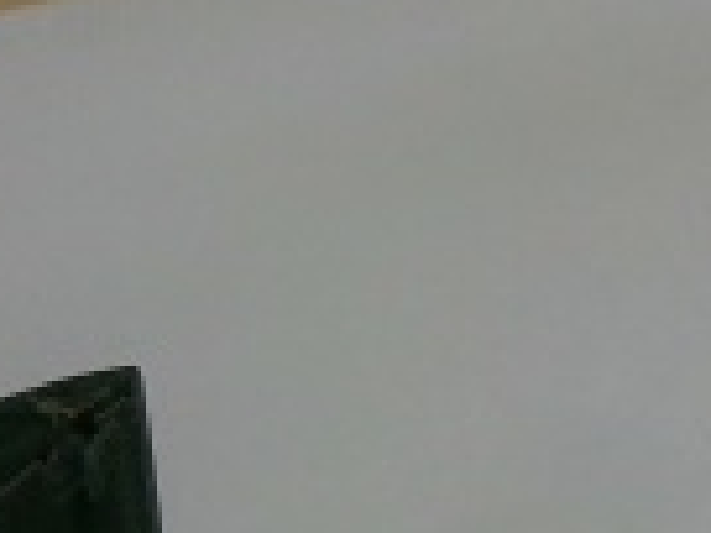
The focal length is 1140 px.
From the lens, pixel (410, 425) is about 9.0 inches away.
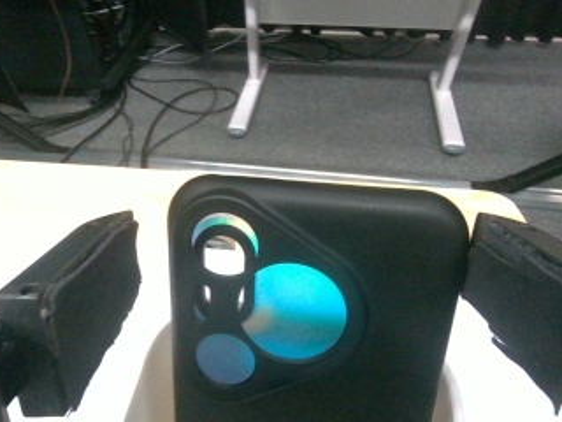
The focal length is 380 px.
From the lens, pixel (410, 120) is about 57.5 inches away.
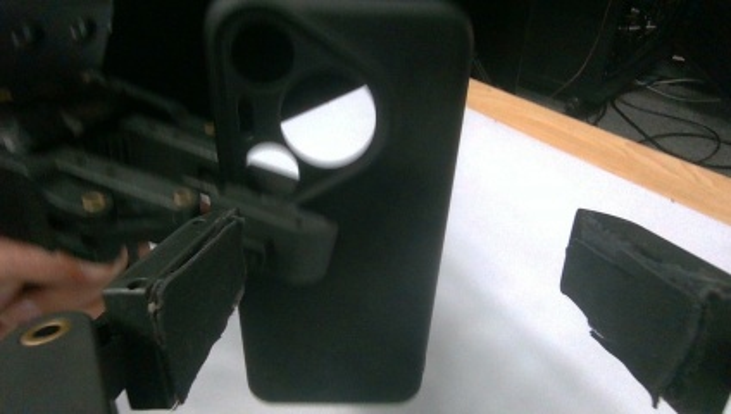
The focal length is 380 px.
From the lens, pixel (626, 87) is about 64.7 inches away.
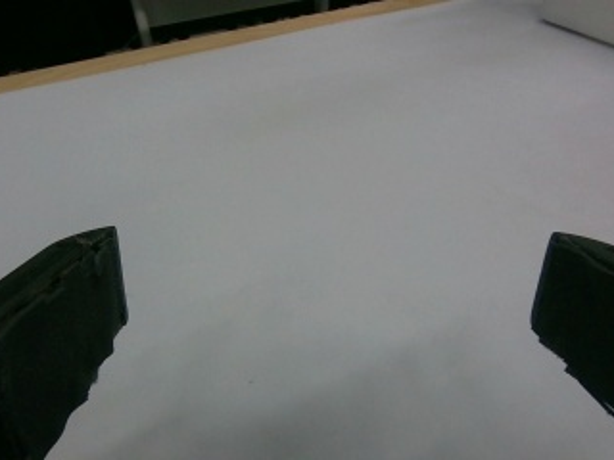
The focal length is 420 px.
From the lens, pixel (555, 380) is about 6.3 inches away.
